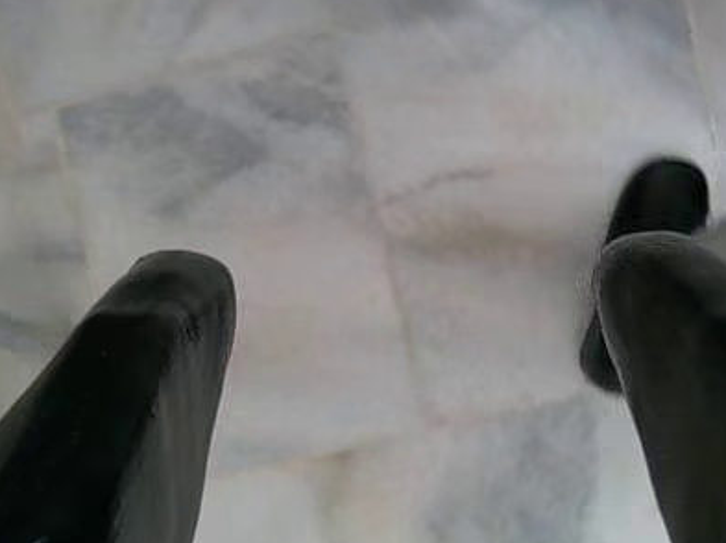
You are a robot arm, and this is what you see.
Input: Depth estimate for the spot at [285, 120], please. Use m. Roughly is fine. Answer in a sentence.
Output: Relative to the camera, the spot at [285, 120] sits at a depth of 0.64 meters.
Input: Of the two, the spot at [492, 205] and the spot at [157, 287], which one is farther back? Answer in a sentence.
Output: Seen from the camera, of the spot at [492, 205] and the spot at [157, 287] the further one is the spot at [492, 205].
Input: Measure how far the spot at [157, 287] and the spot at [492, 205] are from each other. Use m. Roughly is fine. Answer in a sentence.
Output: The estimated distance from the spot at [492, 205] to the spot at [157, 287] is 0.55 meters.
Input: Give an estimate of the distance between the spot at [431, 433] and the spot at [540, 109]. Use m. Roughly is fine. Reply in plain English.
Output: Straight-line distance, the spot at [431, 433] to the spot at [540, 109]: 0.29 meters.
Input: I need to know if the spot at [540, 109] is closer than 0.25 meters to the camera. Answer yes or no.
Output: no
Input: How far is the spot at [573, 538] from where the picture was taken (m)? Roughly is fine. Tell me briefly.
Output: The depth at the spot at [573, 538] is 0.65 meters.
Input: Tell me the distance between the camera and the spot at [431, 433]. Use m. Roughly is fine. Answer in a sentence.
Output: The distance between the lens and the spot at [431, 433] is 0.66 meters.
Input: Give me the range from the camera to the spot at [109, 78]. Use m. Roughly is fine. Answer in a sentence.
Output: Looking through the camera, the spot at [109, 78] is about 0.66 meters away.
